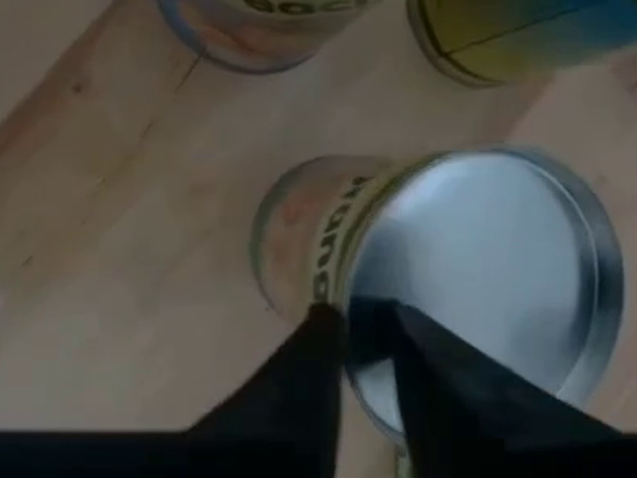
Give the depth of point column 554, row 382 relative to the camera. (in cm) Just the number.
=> 11.6
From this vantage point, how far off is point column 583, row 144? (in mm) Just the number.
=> 229
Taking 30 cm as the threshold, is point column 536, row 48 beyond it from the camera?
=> No
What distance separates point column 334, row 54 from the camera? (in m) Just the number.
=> 0.192
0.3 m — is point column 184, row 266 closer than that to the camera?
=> Yes
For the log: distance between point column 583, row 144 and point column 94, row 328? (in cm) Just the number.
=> 21.1
